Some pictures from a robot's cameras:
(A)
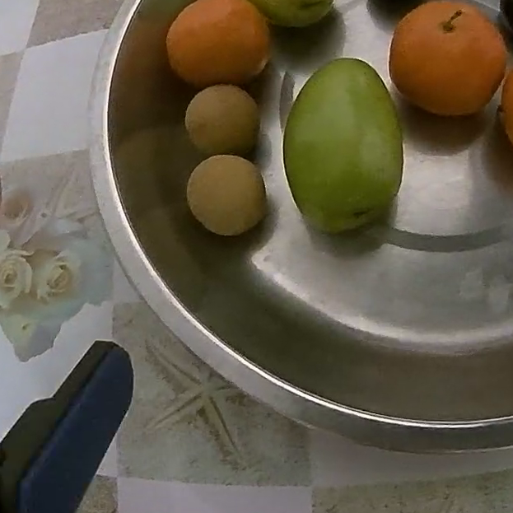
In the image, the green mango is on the right.
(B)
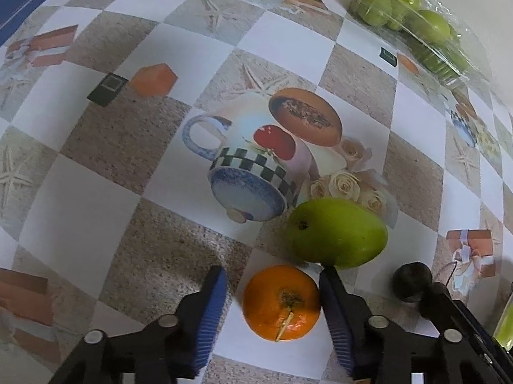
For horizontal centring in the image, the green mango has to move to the left.
